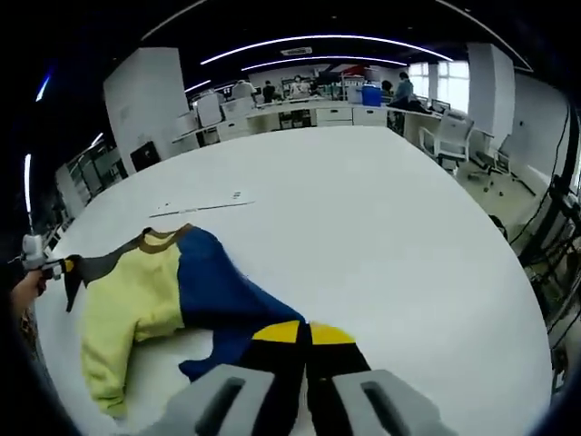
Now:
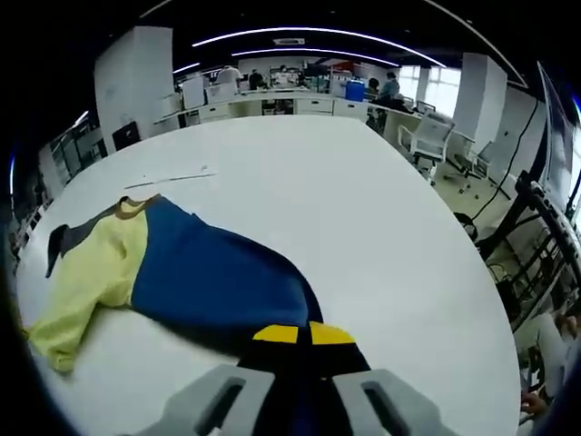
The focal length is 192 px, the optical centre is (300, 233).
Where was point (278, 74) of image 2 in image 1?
[292, 85]
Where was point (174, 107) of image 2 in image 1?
[191, 125]
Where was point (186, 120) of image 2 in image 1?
[204, 137]
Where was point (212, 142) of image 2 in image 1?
[239, 162]
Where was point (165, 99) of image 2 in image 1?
[181, 118]
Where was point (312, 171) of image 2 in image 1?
[360, 194]
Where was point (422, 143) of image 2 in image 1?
[445, 143]
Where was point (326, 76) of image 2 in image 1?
[338, 83]
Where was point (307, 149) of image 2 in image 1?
[346, 167]
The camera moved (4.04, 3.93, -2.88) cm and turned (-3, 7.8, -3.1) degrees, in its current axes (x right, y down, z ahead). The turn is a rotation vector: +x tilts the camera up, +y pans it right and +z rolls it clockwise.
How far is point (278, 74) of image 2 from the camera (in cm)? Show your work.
Match in image 1: (292, 85)
Lens distortion: too large to triangulate
Depth by eye: about 404.2 cm
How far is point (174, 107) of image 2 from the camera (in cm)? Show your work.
Match in image 1: (191, 125)
Lens distortion: too large to triangulate
Depth by eye: about 159.2 cm
